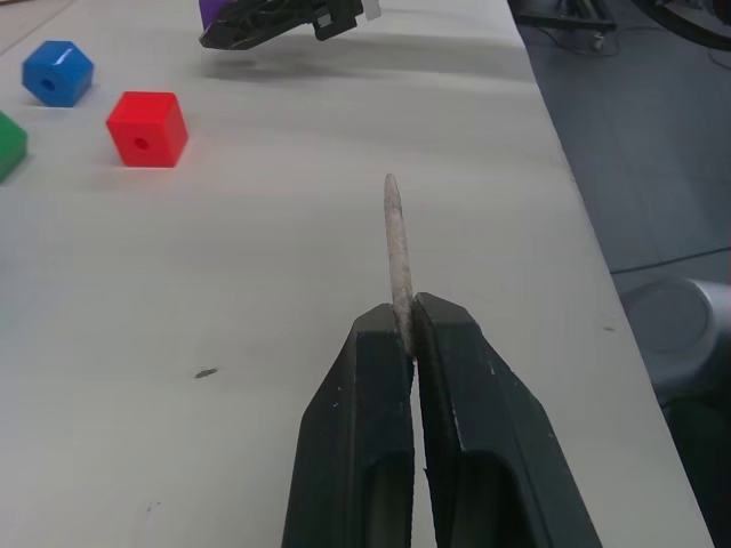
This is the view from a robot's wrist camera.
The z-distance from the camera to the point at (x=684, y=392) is 33.5 centimeters.
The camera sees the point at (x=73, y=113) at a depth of 27.3 centimeters.
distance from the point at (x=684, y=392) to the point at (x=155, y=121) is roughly 40.0 centimeters
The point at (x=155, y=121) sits 21.8 centimeters from the camera.
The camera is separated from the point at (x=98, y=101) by 28.3 centimeters.
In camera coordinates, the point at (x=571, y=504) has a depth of 5.5 centimeters.
